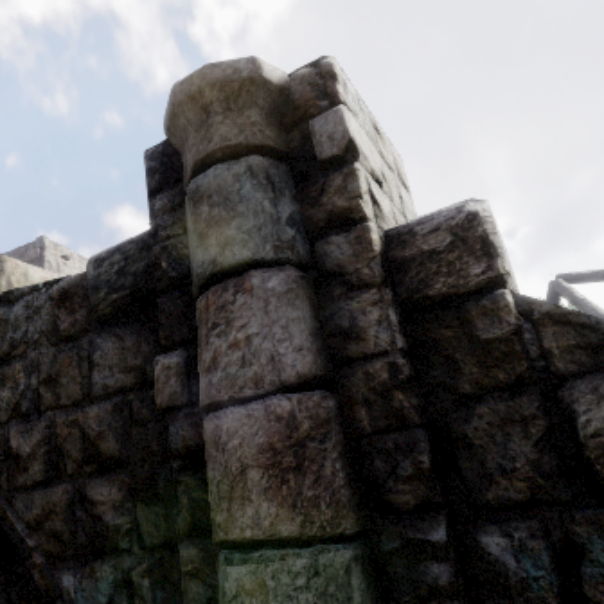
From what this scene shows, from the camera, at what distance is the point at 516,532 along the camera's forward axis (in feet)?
8.08

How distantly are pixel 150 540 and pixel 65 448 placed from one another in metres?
0.90

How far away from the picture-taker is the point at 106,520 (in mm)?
3306

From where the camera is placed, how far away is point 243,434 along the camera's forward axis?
96.5 inches

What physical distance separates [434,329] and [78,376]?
7.59 feet

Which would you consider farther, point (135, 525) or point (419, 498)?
point (135, 525)

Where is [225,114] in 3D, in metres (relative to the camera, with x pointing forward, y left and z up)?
(3.00, 0.41, 0.98)

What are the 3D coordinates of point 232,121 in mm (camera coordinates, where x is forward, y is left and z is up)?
(2986, 373, 940)

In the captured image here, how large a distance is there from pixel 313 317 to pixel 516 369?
0.89 meters

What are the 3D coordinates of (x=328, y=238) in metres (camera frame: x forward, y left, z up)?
(2.87, -0.11, 0.31)

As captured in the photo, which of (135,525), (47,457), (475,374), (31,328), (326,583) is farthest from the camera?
(31,328)

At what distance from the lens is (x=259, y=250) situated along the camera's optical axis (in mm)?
2736

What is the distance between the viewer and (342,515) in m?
2.35

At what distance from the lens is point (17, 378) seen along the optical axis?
12.9ft

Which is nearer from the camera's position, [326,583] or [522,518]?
[326,583]

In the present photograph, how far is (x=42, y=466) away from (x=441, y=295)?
9.06ft

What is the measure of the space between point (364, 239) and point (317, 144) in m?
0.59

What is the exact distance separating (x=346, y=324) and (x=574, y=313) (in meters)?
0.93

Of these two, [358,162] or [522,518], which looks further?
[358,162]

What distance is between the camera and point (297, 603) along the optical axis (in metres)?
2.19

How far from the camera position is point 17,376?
155 inches

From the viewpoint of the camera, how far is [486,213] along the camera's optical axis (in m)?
2.80

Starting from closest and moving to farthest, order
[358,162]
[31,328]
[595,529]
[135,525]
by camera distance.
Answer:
[595,529], [358,162], [135,525], [31,328]
